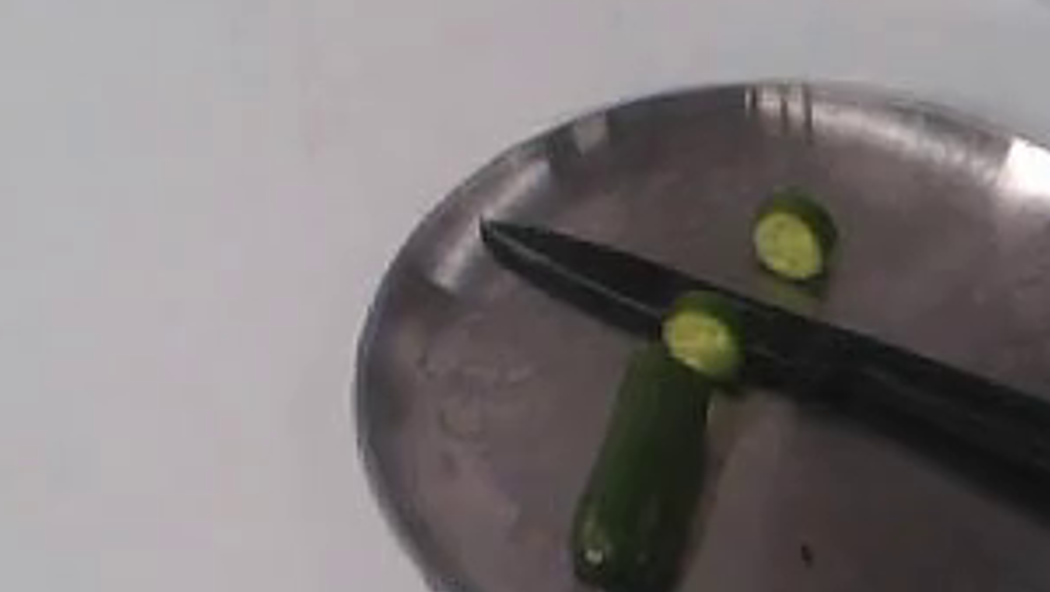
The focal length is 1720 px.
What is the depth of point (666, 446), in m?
0.475
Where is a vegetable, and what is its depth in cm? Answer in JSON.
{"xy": [645, 481], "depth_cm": 46.4}
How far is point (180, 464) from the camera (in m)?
0.497
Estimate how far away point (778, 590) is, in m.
0.464
